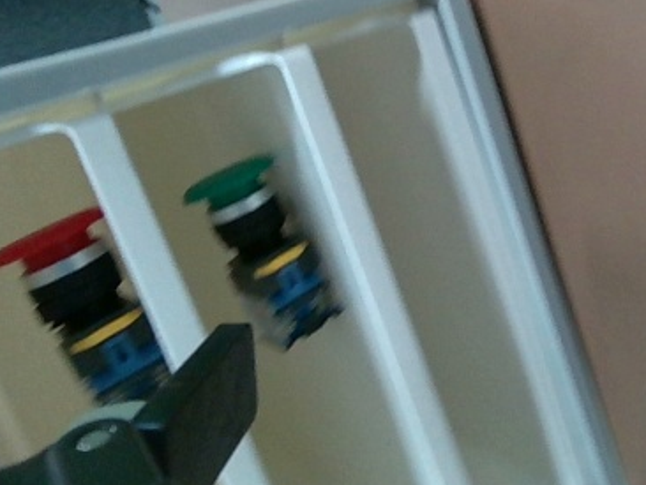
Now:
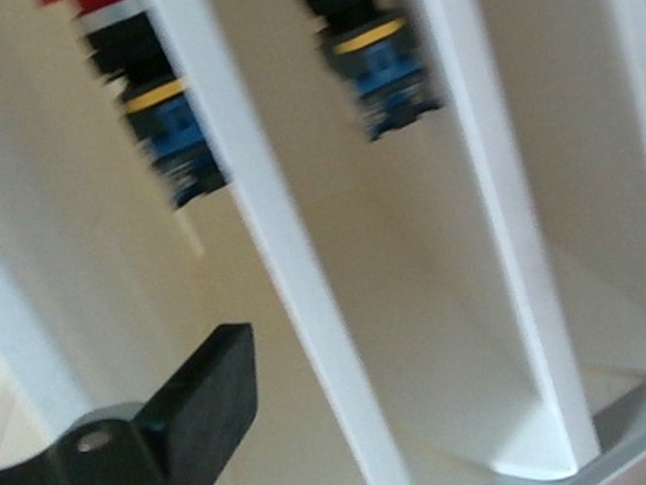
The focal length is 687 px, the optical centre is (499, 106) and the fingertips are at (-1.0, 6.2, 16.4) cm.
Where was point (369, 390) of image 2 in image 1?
out of view
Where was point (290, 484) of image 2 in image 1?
out of view
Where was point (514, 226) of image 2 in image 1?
[418, 401]
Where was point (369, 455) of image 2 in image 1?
out of view
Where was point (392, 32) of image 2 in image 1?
[300, 253]
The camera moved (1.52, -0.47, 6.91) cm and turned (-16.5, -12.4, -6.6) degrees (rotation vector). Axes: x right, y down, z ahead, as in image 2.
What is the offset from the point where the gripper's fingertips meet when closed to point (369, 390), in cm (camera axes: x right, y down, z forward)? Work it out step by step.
Same point in image 1: out of view, so can't triangulate
Depth by eye ≈ 20.7 cm
Right of the camera = (x − centre x) × depth / focal length = (369 − 499) × 20.7 / 687 = -3.9 cm
Down from the camera = (y − centre y) × depth / focal length = (390 − 106) × 20.7 / 687 = 8.6 cm
Offset = (right, down, depth) − fingertips = (-3.9, 8.6, 20.7) − (-1.0, 6.2, 16.4) = (-2.9, 2.4, 4.3) cm
Would the fingertips close on that exact spot? no
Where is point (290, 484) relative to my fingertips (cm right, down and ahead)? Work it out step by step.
Same point in image 1: out of view, so can't triangulate
Depth by eye ≈ 27.4 cm
Right of the camera ≈ -8.5 cm
Down from the camera ≈ 15.3 cm
Offset = (right, down, depth) − fingertips = (-8.5, 15.3, 27.4) − (-1.0, 6.2, 16.4) = (-7.5, 9.1, 11.0) cm
Would the fingertips close on that exact spot? no
